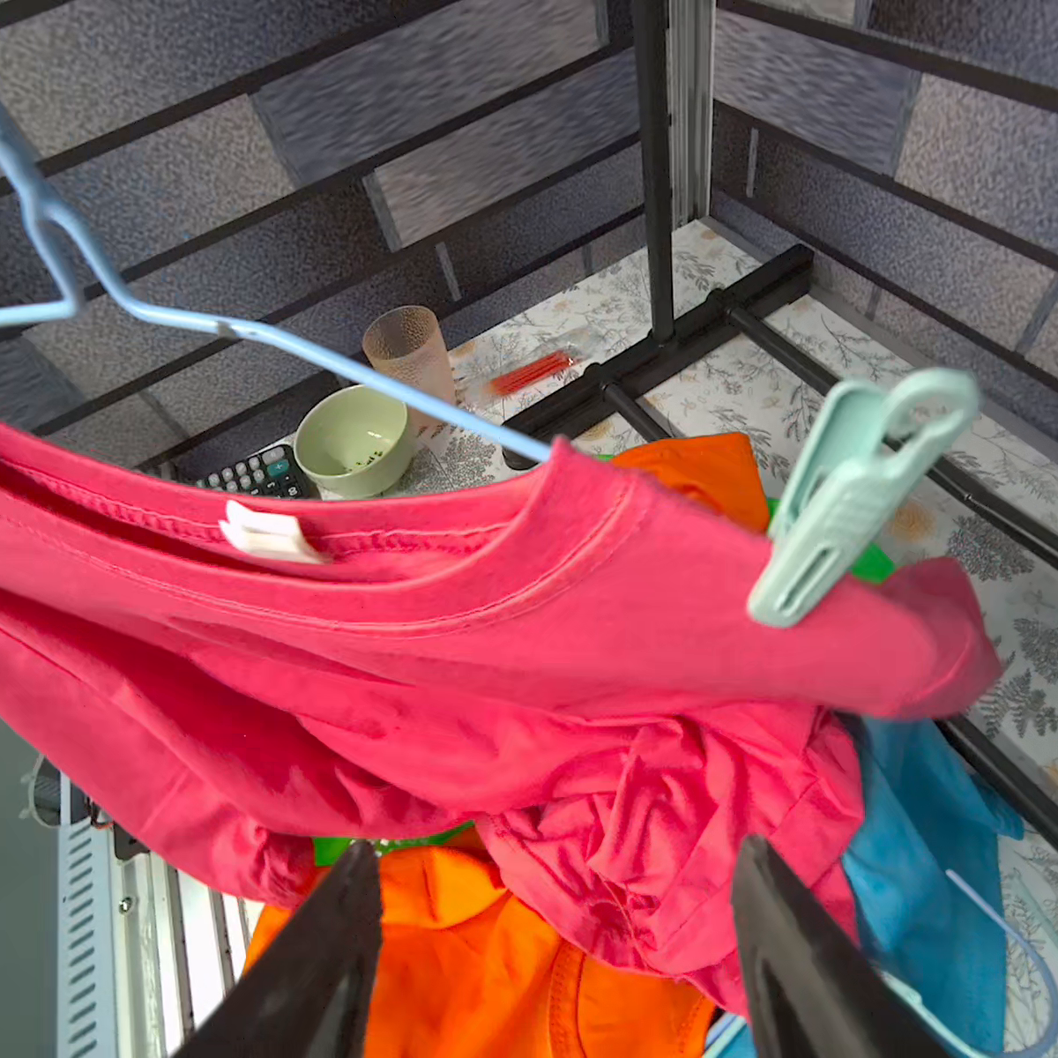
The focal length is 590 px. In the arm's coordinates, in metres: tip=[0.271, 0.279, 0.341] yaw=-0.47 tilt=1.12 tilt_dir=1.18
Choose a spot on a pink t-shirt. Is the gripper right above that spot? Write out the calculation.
Pink t-shirt: at (427, 625)
Spot straight below the gripper: (630, 965)
Offset right in the picture: about -0.048 m
Offset up in the picture: about 0.072 m
Picture right, in the arm's axes = (cos(yaw), sin(yaw)) = (cos(-0.47), sin(-0.47)) = (0.892, -0.453)
Picture up, in the arm's axes = (-sin(yaw), cos(yaw)) = (0.453, 0.892)
Move = offset right * picture right + offset up * picture up = -0.048 * (0.892, -0.453) + 0.072 * (0.453, 0.892) = (-0.010, 0.086) m
Goal = tip + move = (0.271, 0.279) + (-0.010, 0.086) = (0.261, 0.365) m
Distance to move = sqrt((-0.010)^2 + 0.086^2) = 0.087 m
Lined up (within 0.02 m)? 0.087 >= 0.02, so no
